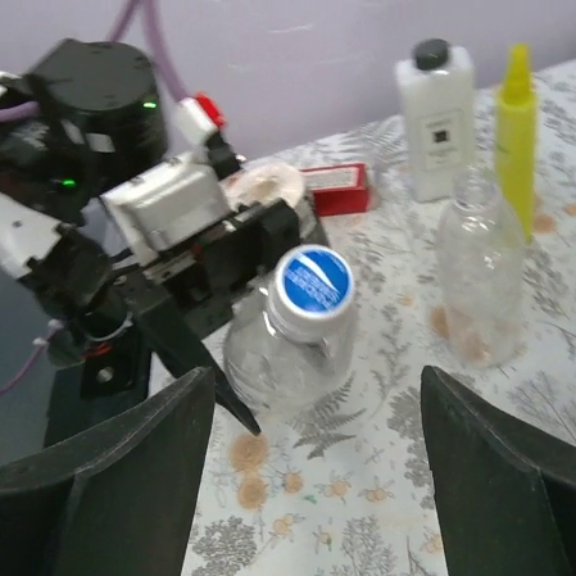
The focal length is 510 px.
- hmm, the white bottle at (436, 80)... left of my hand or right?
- Right.
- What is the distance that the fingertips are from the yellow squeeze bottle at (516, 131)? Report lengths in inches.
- Around 14.8 in.
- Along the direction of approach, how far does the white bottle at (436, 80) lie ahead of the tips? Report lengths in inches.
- Around 16.2 in.
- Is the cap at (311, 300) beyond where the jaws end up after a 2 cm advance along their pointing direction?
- Yes.
